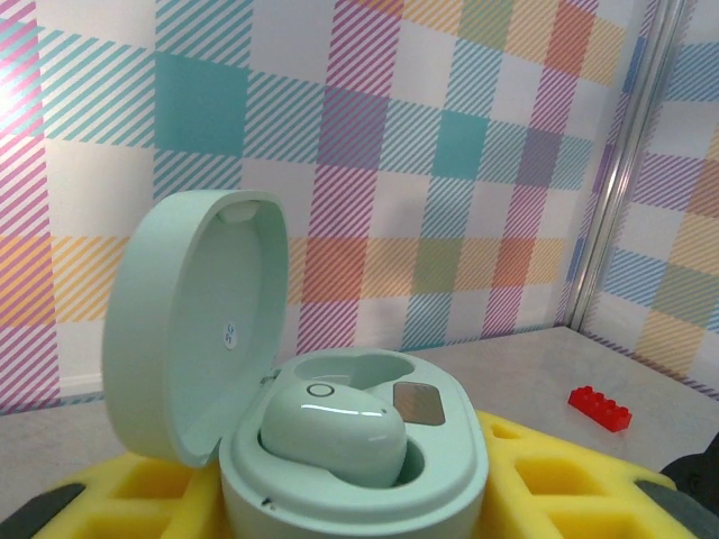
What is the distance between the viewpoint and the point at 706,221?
713 mm

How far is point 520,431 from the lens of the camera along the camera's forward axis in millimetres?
77

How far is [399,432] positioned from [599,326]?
94.3 cm

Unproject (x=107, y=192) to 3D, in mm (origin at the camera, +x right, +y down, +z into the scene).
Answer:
(-234, -75, 417)

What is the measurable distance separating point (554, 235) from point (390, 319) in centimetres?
37.0

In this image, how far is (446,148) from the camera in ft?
1.991

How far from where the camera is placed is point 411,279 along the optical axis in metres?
0.650

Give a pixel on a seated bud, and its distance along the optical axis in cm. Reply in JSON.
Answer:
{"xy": [331, 432], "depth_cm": 5.8}

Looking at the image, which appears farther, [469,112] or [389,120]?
[469,112]

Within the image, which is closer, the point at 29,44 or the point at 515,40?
the point at 29,44

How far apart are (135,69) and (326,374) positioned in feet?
1.360

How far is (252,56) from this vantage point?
17.51 inches

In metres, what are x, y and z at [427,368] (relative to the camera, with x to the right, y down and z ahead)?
(0.016, 0.021, 0.092)

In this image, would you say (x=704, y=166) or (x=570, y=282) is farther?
(x=570, y=282)

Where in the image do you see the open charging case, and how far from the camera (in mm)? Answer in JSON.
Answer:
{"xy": [360, 466], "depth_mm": 57}

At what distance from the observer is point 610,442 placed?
0.503 meters

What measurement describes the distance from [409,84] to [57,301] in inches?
18.01

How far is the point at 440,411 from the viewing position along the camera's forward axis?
0.075 metres

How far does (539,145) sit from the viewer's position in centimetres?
70.2
